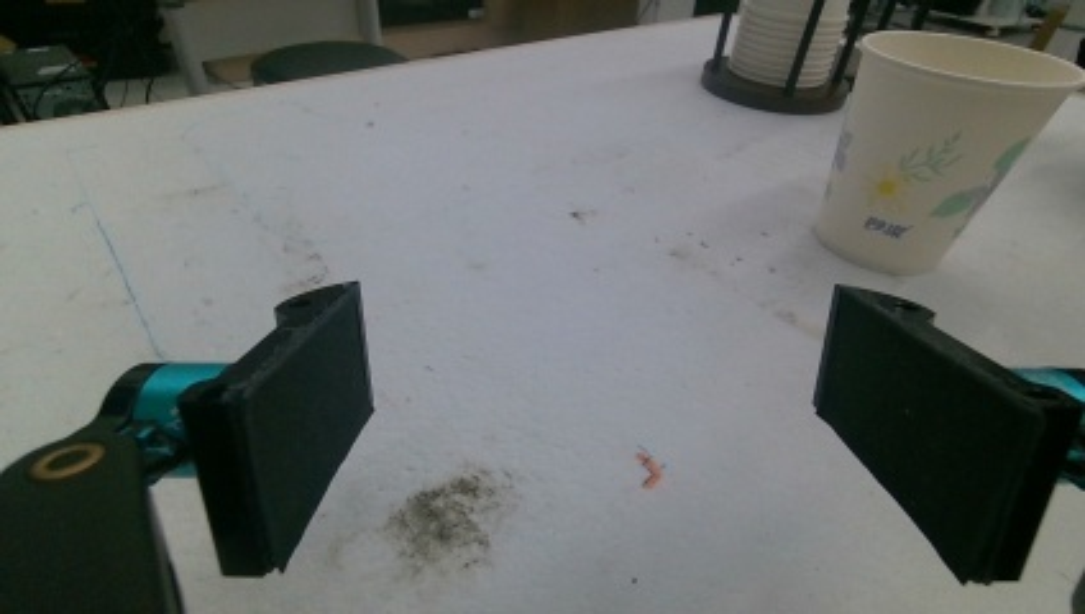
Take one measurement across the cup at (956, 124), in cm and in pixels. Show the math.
True span ≈ 10.1 cm
Edges: (921, 273), (977, 39)
Span in the image = √((977 - 921)² + (273 - 39)²) = 241 px
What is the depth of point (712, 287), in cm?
22.0
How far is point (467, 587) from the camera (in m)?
0.12
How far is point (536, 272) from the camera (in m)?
0.22
